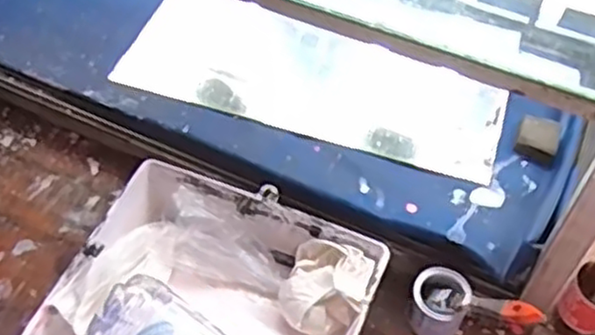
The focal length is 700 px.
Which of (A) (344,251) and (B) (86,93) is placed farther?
(B) (86,93)

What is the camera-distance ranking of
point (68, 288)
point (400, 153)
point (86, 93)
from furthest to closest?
point (400, 153)
point (86, 93)
point (68, 288)

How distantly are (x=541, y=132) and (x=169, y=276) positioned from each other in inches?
18.76

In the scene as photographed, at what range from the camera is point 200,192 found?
0.77m

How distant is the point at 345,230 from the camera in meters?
0.75

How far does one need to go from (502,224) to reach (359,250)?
163 millimetres

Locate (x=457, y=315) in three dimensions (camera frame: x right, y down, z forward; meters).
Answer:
(0.160, 0.147, 0.703)

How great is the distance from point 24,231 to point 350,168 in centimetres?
38.4

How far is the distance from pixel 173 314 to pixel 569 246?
0.37 meters

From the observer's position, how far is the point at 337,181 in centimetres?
78.9

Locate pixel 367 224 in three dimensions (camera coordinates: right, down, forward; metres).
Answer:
(0.075, 0.060, 0.751)

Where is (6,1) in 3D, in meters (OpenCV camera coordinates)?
(-0.420, -0.240, 0.993)

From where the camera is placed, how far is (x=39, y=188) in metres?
0.84

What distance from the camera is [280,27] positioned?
1168 millimetres

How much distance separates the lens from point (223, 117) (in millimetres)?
844

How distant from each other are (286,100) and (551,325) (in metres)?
0.62

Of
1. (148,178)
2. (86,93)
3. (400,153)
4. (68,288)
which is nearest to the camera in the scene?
(68,288)

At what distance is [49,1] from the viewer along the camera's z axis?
1.00m

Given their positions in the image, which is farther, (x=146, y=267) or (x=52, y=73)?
(x=52, y=73)

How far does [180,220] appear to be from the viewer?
75.9cm

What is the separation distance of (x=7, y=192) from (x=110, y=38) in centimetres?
25.2

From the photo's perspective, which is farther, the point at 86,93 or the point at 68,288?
the point at 86,93

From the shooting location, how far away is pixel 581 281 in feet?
2.30
